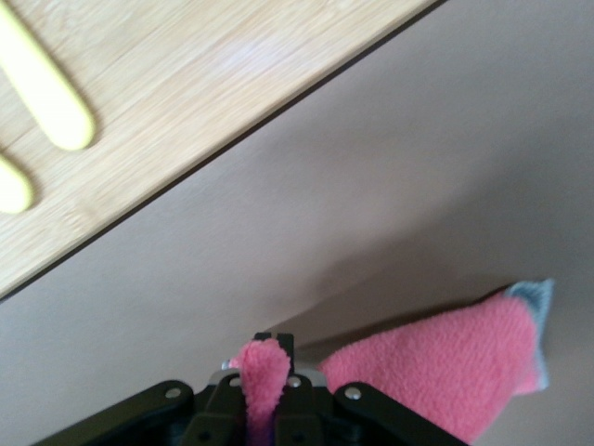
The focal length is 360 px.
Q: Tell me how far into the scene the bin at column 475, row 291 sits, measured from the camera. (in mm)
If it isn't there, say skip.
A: skip
